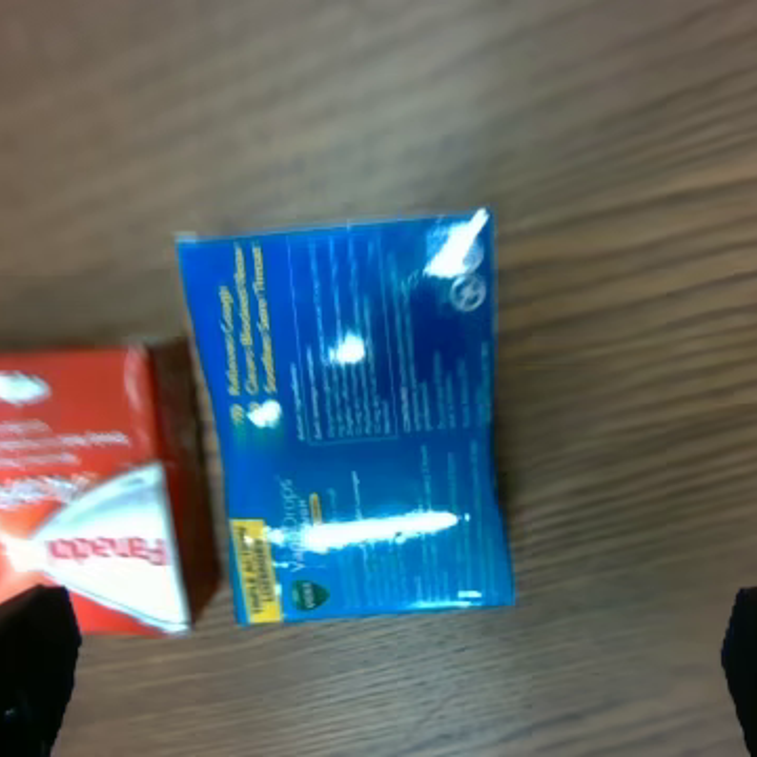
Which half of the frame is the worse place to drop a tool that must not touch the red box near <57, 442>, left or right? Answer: Left.
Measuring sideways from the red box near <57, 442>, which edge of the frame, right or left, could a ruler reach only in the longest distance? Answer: Right.
